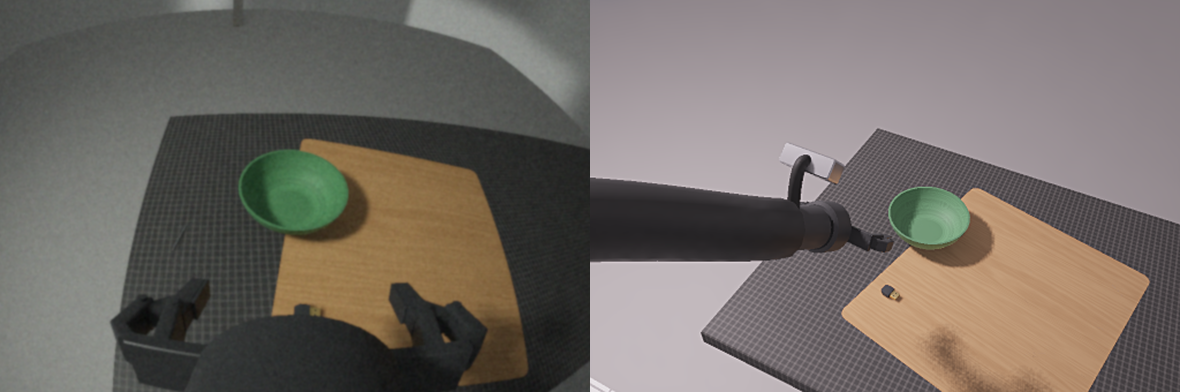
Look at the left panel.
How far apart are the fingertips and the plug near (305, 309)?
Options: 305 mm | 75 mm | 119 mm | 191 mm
191 mm
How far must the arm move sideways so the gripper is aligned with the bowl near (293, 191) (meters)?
0.012 m to the left
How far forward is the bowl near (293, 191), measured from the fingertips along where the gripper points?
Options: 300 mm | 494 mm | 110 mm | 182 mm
300 mm
